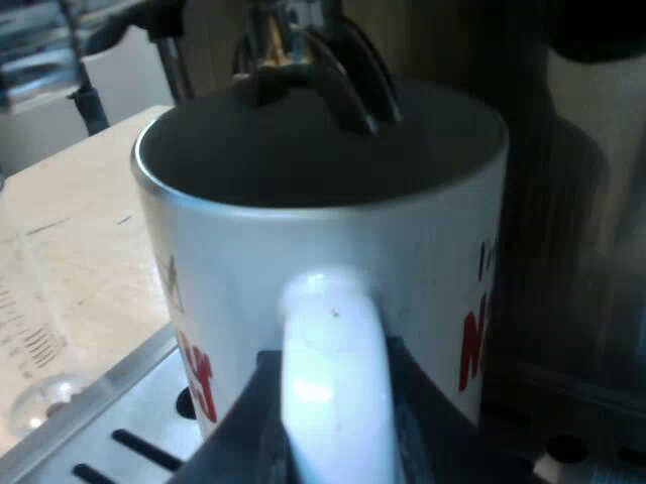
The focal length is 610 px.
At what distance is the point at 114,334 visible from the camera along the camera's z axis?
0.340 meters

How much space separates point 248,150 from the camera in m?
0.130

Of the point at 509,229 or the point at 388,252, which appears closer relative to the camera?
the point at 388,252

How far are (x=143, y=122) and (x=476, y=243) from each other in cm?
57.5

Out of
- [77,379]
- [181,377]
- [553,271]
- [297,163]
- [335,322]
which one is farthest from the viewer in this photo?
[77,379]

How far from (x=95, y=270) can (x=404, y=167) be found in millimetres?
329

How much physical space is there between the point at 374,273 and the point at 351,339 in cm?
2.1

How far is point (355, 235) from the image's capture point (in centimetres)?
10.9

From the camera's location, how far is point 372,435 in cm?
8.5

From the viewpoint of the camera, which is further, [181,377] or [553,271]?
[181,377]

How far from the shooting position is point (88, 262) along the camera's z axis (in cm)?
41.1

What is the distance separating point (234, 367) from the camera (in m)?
0.126

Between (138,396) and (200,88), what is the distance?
0.108 meters

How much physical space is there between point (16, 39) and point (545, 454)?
0.160 metres

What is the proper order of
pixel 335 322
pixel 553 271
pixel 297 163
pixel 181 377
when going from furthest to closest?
pixel 181 377 → pixel 553 271 → pixel 297 163 → pixel 335 322

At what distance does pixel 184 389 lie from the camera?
0.213 meters

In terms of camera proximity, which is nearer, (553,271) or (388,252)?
(388,252)

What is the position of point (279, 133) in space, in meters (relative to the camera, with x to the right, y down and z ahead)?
(-0.012, -0.026, 0.135)

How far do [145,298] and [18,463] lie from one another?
6.81 inches

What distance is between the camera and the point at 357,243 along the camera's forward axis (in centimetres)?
11.0

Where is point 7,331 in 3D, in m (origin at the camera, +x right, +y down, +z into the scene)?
(-0.135, 0.033, 0.259)

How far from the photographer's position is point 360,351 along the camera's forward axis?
0.094m

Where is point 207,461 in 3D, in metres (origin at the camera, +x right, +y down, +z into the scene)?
(-0.014, 0.024, 0.071)
